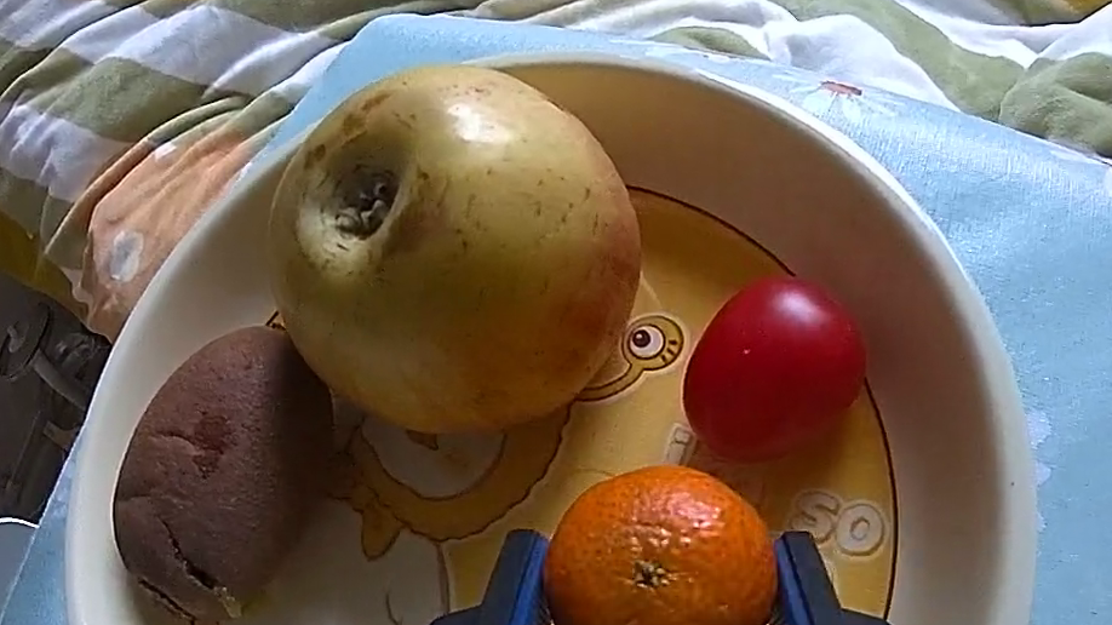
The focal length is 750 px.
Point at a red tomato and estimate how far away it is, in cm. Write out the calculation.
Pixel: (771, 367)
Edges: (718, 457), (828, 293)
Span in pixels = sqrt((828 - 718)**2 + (457 - 293)**2) = 197 px
Real span ~ 3.6 cm
Depth = focal length * real span / span in pixels = 750 * 3.6 / 197 = 13.7 cm
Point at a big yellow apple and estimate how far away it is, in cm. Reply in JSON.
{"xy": [451, 244], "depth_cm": 10.9}
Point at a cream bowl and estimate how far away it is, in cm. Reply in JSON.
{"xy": [989, 414], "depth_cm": 11.3}
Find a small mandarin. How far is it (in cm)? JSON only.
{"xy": [658, 574], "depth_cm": 10.2}
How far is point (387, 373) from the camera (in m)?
0.12
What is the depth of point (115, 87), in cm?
50.8
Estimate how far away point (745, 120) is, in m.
0.15
